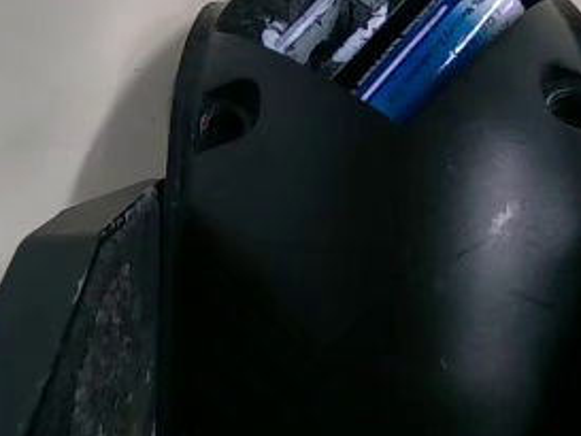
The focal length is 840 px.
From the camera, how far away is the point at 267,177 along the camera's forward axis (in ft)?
0.307

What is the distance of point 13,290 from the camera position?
6.8cm

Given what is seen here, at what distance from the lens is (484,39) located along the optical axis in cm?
10.1

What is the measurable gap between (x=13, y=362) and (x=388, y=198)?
1.67 inches

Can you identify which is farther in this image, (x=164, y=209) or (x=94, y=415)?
(x=164, y=209)

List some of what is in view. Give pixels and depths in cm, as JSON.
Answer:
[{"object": "battery", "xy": [437, 39], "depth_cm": 10.1}, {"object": "receiver", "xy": [328, 18], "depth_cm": 10.5}]

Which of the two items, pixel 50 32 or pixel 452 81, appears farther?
pixel 50 32

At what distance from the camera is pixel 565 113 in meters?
0.100

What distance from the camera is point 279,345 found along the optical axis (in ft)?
0.281

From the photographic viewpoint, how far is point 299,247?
8.9 cm

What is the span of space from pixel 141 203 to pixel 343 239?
21 mm

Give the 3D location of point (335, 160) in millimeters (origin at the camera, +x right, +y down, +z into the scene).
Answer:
(5, -6, 93)

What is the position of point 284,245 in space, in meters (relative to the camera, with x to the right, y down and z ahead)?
(-0.001, 0.003, 0.089)

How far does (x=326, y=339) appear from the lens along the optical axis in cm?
8.5

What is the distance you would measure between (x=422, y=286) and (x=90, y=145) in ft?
0.219

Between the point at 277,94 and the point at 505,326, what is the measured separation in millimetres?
37

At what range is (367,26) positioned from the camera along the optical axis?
0.339ft

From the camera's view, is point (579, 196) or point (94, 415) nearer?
point (94, 415)
